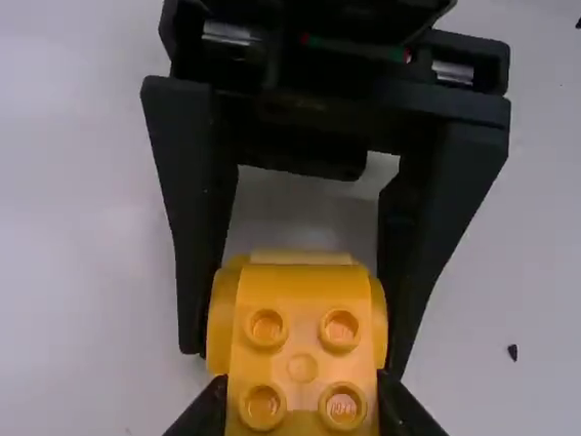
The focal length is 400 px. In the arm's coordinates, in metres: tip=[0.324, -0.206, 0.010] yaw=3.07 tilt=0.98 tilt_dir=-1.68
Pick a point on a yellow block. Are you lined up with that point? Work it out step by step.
Yellow block: at (296, 330)
Going straight down, the gripper lands at: (303, 395)
Gap right in the picture ≈ -0.002 m
Gap up in the picture ≈ 0.011 m
Picture right, in the arm's axes = (cos(yaw), sin(yaw)) = (cos(3.07), sin(3.07)) = (-0.997, 0.072)
Picture up, in the arm's axes = (-sin(yaw), cos(yaw)) = (-0.072, -0.997)
Move = gap right · picture right + gap up · picture up = -0.002 · (-0.997, 0.072) + 0.011 · (-0.072, -0.997) = (0.001, -0.011) m
New position = tip + move = (0.324, -0.206) + (0.001, -0.011) = (0.325, -0.217) m
Length of the move = √(0.001² + (-0.011)²) = 0.011 m
Lined up (within 0.02 m)? 0.011 < 0.02, so yes
